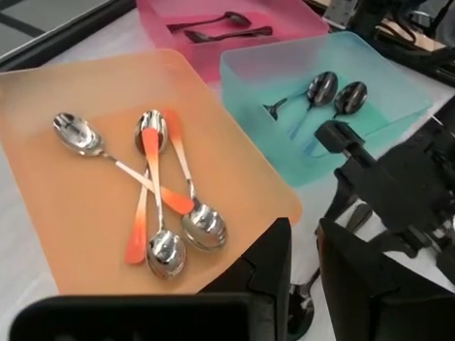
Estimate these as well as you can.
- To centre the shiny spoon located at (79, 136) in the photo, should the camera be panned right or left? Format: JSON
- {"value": "left"}
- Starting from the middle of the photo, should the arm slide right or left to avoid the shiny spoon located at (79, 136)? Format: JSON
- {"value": "right"}
